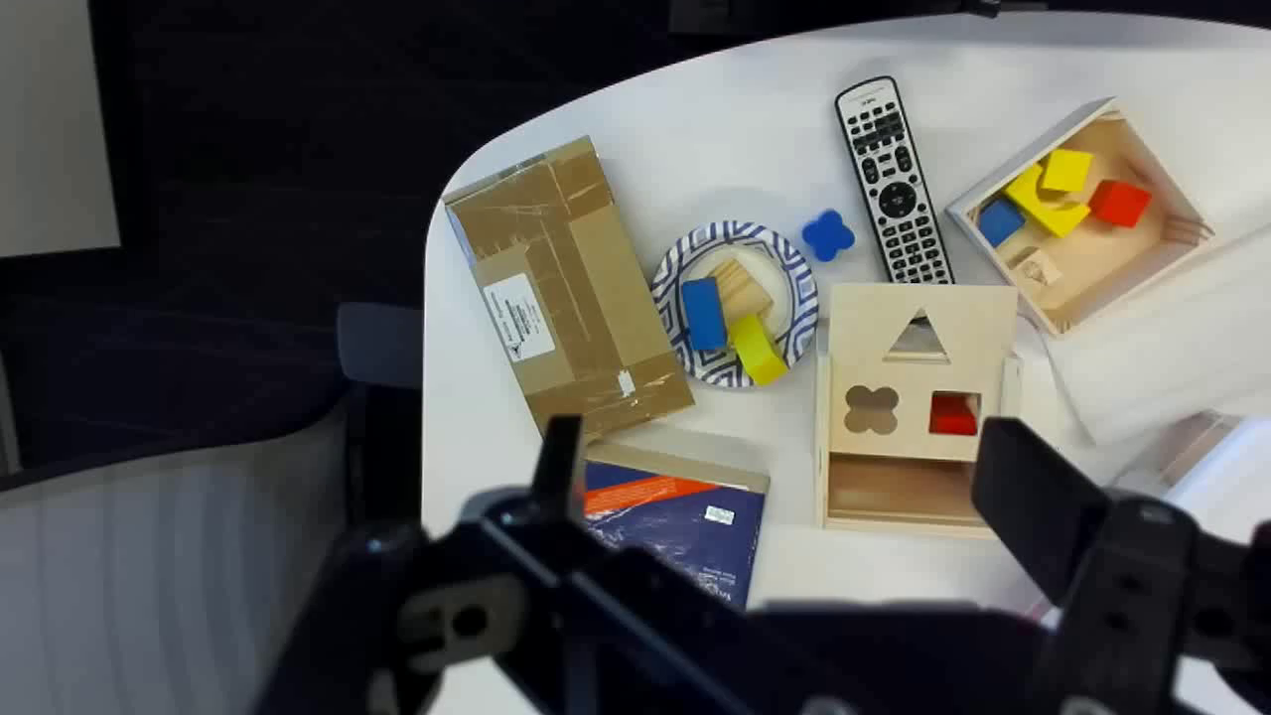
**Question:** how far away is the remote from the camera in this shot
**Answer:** 60.0 centimeters

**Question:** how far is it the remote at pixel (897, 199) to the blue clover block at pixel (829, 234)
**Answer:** 6.1 centimeters

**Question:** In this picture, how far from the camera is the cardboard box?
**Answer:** 64.0 centimeters

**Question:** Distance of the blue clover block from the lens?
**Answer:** 60.7 centimeters

